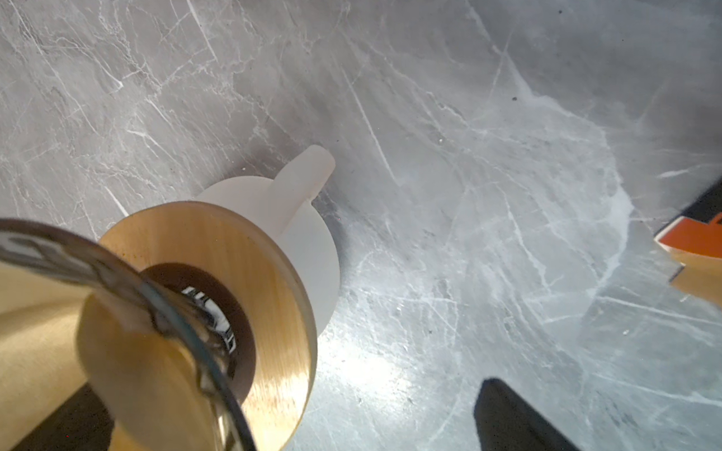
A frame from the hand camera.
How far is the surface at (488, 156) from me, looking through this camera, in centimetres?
21 cm.
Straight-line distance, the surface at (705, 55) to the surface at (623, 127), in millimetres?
42 mm.
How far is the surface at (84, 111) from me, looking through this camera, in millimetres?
224 mm.
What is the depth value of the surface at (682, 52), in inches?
8 in.
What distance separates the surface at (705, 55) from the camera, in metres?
0.19 m.
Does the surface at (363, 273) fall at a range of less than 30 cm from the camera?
Yep.
